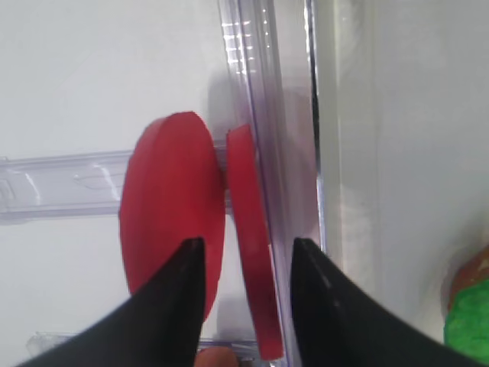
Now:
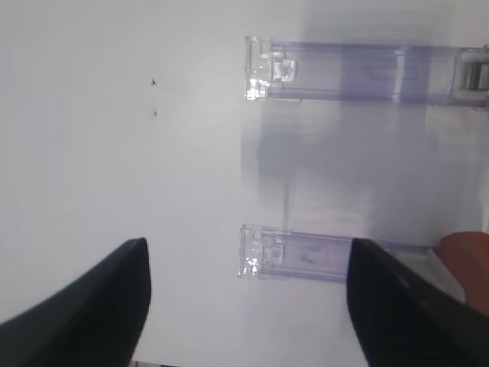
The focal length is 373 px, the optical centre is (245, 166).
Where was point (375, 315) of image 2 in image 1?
on the gripper
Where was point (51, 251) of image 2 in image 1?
out of view
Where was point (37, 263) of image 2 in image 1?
out of view
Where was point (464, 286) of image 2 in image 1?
out of view
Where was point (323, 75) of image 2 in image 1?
[38, 191]
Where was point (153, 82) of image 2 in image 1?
out of view
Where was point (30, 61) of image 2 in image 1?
out of view
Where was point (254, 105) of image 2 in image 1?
out of view
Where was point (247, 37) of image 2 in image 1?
out of view
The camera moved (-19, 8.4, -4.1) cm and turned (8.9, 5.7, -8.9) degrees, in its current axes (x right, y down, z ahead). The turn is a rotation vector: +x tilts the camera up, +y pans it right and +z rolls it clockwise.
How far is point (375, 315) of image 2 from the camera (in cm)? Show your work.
Same point in image 1: it moves with the camera, so can't triangulate
Estimated depth ≈ 9.8 cm
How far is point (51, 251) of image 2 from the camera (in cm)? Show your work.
Same point in image 1: out of view, so can't triangulate
Estimated depth ≈ 29.2 cm
